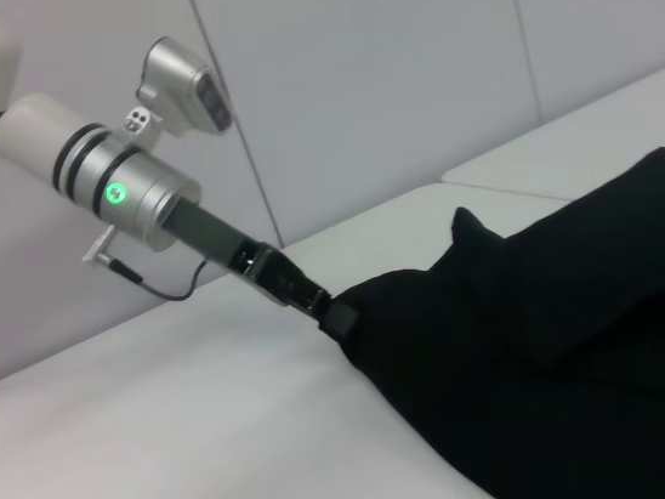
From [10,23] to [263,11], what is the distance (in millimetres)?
245

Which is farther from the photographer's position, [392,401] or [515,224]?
[515,224]

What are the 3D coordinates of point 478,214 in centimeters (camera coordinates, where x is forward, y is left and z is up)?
(71.5, -14.3, 3.4)

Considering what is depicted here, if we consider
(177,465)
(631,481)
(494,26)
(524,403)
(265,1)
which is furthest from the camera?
(494,26)

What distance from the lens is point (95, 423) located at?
0.566 meters

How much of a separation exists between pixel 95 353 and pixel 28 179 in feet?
0.583

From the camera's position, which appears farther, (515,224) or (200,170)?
(200,170)

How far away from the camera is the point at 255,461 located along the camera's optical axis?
0.444m

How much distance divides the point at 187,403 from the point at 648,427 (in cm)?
32.3

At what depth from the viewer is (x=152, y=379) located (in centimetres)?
60.9

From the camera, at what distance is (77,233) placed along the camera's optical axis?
73.8cm

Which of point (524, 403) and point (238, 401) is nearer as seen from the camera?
point (524, 403)

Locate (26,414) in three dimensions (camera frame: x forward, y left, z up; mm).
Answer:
(624, 256, -138)

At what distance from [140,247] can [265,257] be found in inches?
12.93

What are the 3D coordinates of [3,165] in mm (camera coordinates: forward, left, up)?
(696, 307, 78)

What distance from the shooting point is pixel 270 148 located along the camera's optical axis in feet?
2.642

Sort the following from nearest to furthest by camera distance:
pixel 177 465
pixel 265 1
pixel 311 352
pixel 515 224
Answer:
pixel 177 465 → pixel 311 352 → pixel 515 224 → pixel 265 1

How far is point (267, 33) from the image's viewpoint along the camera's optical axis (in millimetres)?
781

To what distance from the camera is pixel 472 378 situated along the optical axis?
0.439 m

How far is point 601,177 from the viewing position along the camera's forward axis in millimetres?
699

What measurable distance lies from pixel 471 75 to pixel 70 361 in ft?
1.824

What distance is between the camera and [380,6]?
82.6cm

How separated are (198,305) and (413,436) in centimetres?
37.6
